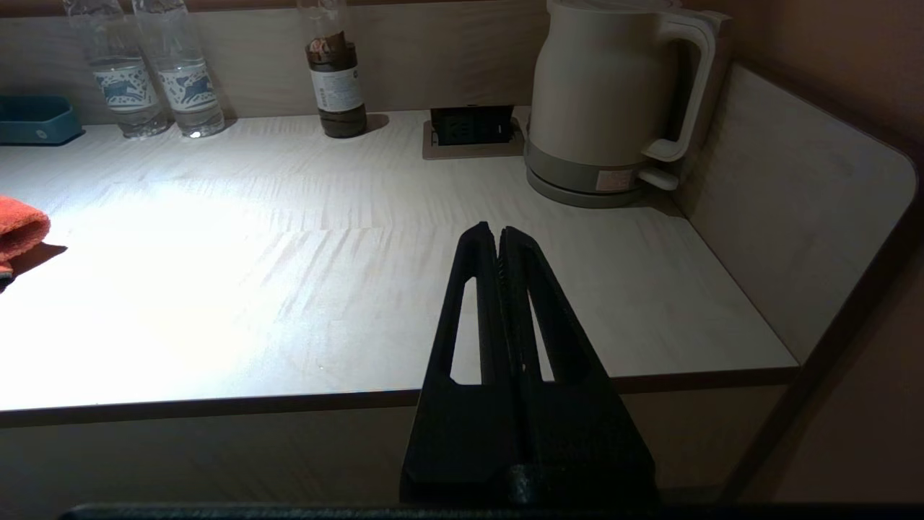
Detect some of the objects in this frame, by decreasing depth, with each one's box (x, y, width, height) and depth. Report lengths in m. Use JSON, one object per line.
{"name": "blue tray", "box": [0, 96, 83, 50], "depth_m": 0.638}
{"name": "black power outlet", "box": [431, 105, 83, 41], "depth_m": 0.631}
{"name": "clear plastic water bottle", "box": [64, 0, 105, 138], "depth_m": 0.603}
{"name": "clear plastic water bottle", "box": [133, 0, 92, 138], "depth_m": 0.596}
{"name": "brown glass bottle", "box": [305, 32, 62, 106], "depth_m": 0.592}
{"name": "beige electric kettle", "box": [525, 0, 204, 207], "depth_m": 0.416}

